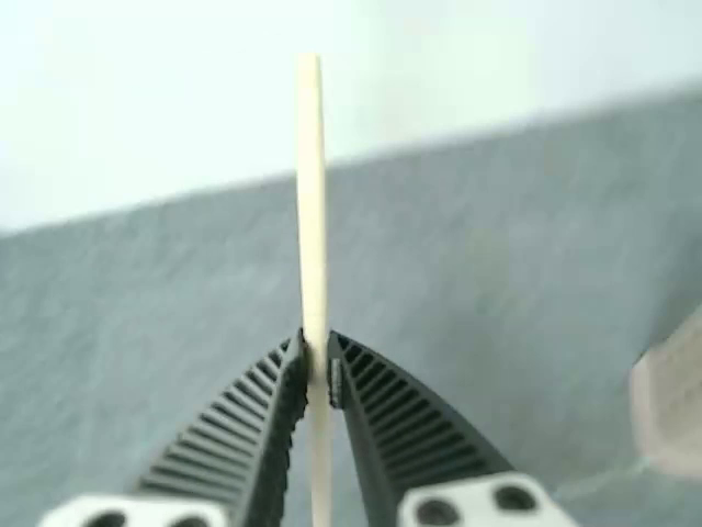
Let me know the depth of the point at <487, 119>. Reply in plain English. The point at <487, 119> sits 459 millimetres from the camera.
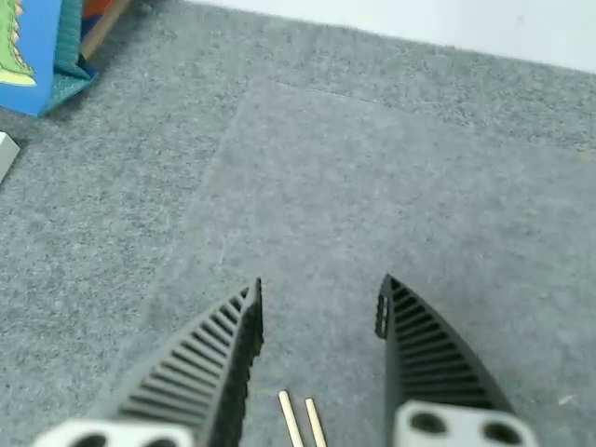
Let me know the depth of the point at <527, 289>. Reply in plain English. The point at <527, 289> sits 314 millimetres from the camera.
